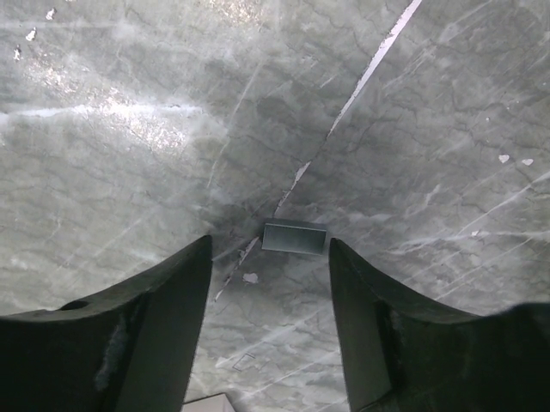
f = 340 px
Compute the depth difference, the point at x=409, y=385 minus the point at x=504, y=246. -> Close to -97 millimeters.
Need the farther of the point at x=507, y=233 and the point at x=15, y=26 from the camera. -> The point at x=507, y=233 is the farther one.
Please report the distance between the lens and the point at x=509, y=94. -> Close to 130 millimeters.
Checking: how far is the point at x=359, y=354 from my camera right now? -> It's about 89 millimeters away.
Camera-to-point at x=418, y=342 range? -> The camera is 51 millimeters from the point at x=418, y=342.
